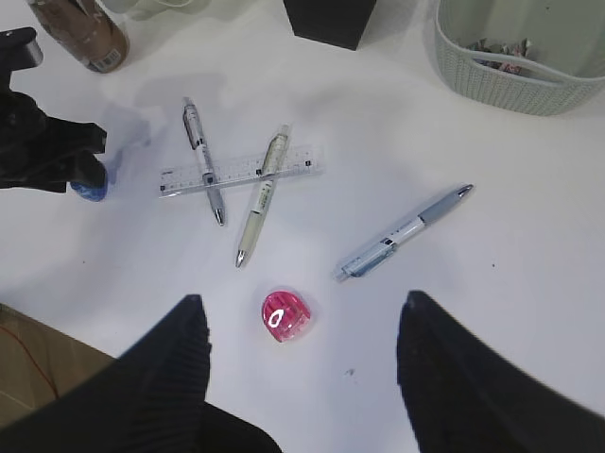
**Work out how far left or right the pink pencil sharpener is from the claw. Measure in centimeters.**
0.9 centimetres to the left.

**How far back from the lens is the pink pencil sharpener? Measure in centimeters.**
40.4 centimetres.

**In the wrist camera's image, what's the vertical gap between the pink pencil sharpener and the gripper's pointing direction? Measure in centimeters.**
18.0 centimetres down.

